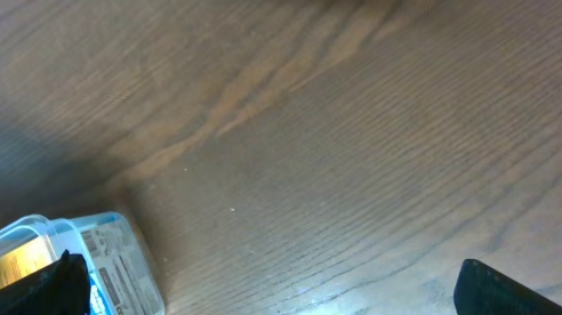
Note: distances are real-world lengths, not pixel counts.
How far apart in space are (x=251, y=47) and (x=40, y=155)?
0.244 metres

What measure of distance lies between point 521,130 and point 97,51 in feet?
1.200

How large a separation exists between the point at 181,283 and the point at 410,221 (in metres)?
0.206

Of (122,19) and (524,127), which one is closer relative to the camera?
(524,127)

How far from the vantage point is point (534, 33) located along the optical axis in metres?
0.262

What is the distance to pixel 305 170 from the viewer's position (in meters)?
0.304

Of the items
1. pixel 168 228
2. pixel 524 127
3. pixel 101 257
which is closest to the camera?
pixel 524 127

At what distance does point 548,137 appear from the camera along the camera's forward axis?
0.860ft

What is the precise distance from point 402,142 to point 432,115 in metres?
0.029

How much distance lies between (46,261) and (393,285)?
10.17 inches

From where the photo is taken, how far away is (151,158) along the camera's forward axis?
337 mm

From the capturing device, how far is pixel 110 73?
1.131 feet

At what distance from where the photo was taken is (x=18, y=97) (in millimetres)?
371

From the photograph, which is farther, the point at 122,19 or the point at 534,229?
the point at 122,19

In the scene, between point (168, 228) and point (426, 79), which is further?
point (168, 228)

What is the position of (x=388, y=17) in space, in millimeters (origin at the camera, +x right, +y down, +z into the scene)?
(83, -108, 285)

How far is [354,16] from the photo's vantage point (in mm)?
291

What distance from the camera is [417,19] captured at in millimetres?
280

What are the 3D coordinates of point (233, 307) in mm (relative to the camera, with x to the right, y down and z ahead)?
(-41, 131, 323)

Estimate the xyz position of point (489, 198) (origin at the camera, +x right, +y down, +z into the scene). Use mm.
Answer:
(152, 29, 272)

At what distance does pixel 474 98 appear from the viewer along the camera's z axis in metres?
0.273

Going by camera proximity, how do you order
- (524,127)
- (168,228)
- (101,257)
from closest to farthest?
1. (524,127)
2. (101,257)
3. (168,228)

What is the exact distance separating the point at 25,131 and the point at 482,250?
432 mm
